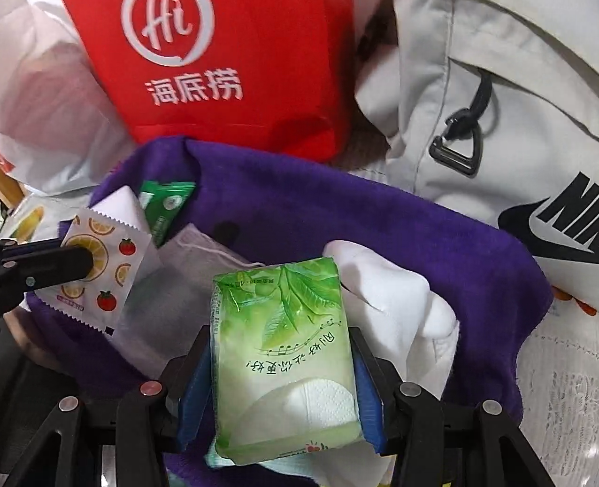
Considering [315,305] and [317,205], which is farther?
[317,205]

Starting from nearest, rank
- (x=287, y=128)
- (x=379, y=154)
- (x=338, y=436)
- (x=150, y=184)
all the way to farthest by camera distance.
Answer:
1. (x=338, y=436)
2. (x=287, y=128)
3. (x=150, y=184)
4. (x=379, y=154)

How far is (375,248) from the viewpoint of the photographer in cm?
19.5

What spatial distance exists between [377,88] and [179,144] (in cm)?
17.6

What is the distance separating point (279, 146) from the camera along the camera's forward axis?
0.228 metres

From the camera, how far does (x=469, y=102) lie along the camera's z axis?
0.439 ft

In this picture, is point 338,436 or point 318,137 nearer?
point 338,436

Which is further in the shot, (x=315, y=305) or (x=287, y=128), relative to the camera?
(x=287, y=128)

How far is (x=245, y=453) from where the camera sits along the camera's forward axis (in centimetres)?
7.8

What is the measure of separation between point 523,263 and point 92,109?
414mm

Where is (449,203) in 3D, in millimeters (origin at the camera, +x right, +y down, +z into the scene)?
(101, -28, 176)

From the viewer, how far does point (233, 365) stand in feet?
0.308

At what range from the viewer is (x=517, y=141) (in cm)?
12.3

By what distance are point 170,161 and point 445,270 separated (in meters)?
0.244

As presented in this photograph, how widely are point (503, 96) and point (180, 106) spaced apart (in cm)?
24.2

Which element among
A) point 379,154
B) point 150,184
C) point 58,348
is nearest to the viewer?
point 58,348

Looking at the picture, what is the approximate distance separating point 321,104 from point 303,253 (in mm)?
108

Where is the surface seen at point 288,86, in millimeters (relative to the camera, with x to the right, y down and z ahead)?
(-6, -110, 182)

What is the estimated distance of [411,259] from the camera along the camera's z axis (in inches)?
7.24

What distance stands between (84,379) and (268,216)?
17.6 centimetres

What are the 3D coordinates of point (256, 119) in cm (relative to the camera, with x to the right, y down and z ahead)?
(-3.3, -9.8, 21.2)

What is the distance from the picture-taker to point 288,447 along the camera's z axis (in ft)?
0.259

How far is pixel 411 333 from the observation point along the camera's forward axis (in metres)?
0.110
